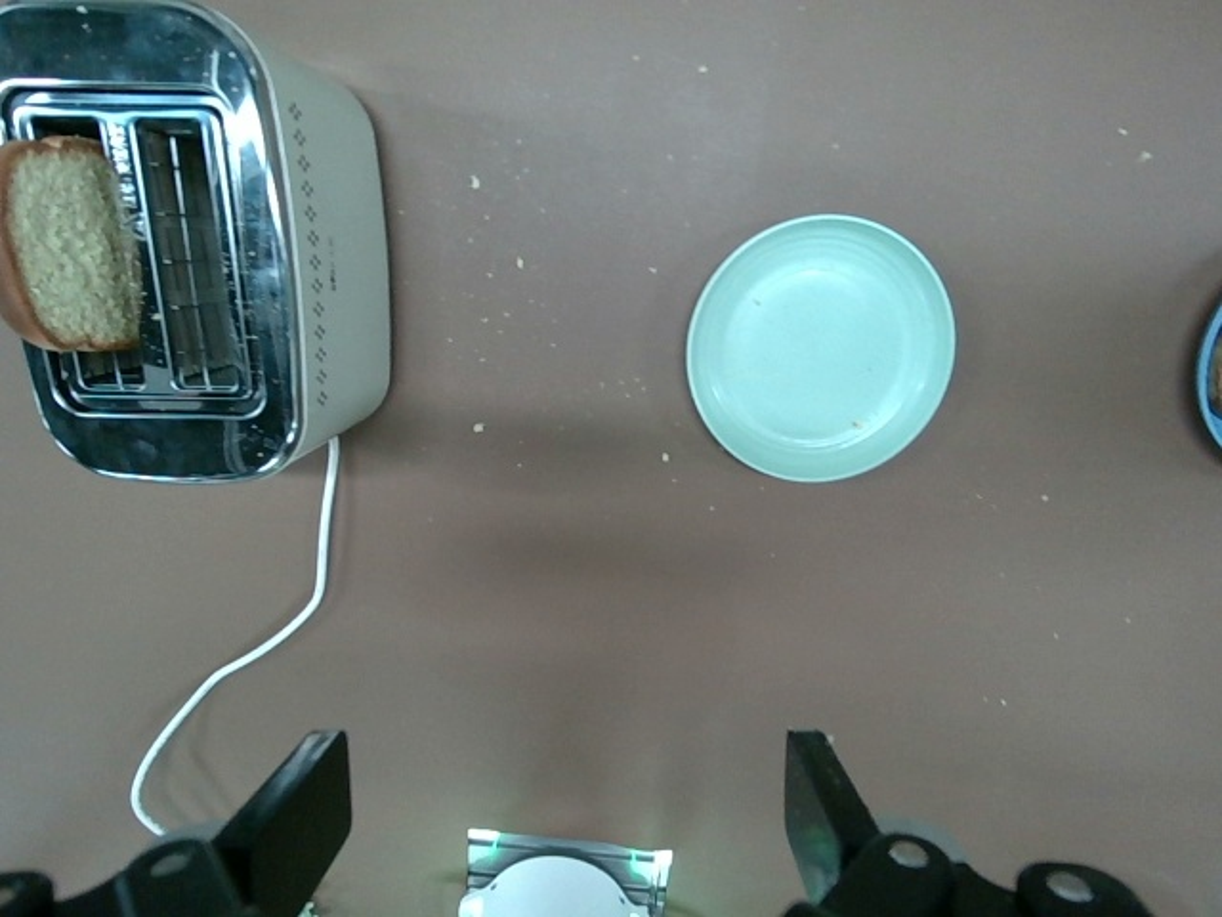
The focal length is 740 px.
From the point of view of a person staring straight into this camera, is the toaster toward their right or left? -> right
Would the right arm have the shorter reach to the toaster, if arms stood at the photo's left and right edges? -> no
With sorted(objs, key=lambda o: -o.x), would the blue plate near (821, 339) appear after or before a detection at the image's centre column? -> before
